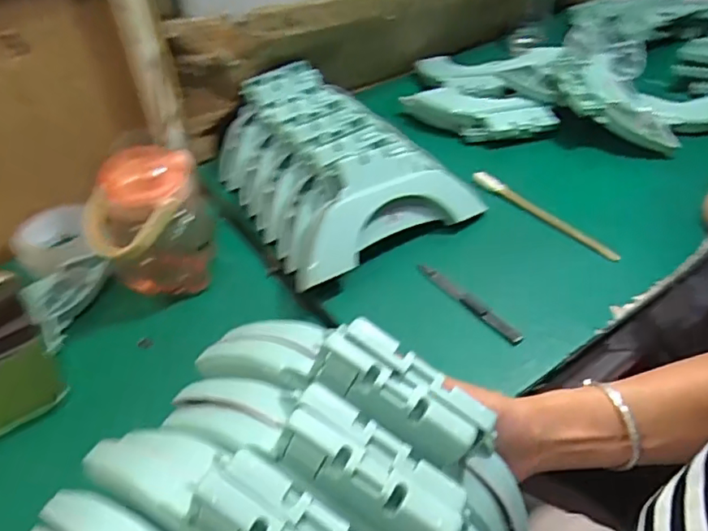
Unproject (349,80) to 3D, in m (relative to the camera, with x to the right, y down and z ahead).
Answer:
(-0.007, -0.300, 0.896)

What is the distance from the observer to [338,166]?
0.602m

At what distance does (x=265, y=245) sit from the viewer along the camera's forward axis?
2.117ft

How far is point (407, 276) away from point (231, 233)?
222 millimetres

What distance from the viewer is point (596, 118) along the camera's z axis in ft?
2.470

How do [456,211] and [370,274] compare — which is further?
[456,211]

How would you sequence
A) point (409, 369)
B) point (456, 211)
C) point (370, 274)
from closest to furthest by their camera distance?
point (409, 369) → point (370, 274) → point (456, 211)

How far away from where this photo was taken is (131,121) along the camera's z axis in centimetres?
63.8

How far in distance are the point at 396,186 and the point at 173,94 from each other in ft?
0.925

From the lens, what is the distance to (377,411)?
12.36 inches

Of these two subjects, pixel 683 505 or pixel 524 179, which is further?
pixel 524 179

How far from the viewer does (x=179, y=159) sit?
555mm

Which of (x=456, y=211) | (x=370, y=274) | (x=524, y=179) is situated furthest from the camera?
(x=524, y=179)

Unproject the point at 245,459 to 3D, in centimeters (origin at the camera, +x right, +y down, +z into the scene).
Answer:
(-5.1, 9.1, 25.8)

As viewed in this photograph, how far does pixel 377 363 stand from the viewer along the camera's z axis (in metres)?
0.312

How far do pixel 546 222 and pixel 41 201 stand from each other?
61.4cm

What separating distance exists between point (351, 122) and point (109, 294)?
1.113ft

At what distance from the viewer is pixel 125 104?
62.3 centimetres

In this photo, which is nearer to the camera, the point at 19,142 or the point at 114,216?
the point at 114,216

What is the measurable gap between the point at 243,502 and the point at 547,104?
71.6 centimetres

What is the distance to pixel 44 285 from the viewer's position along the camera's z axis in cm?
59.7

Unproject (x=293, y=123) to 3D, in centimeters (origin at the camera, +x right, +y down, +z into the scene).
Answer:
(-7.4, -17.5, 67.8)

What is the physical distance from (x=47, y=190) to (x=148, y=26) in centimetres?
23.6
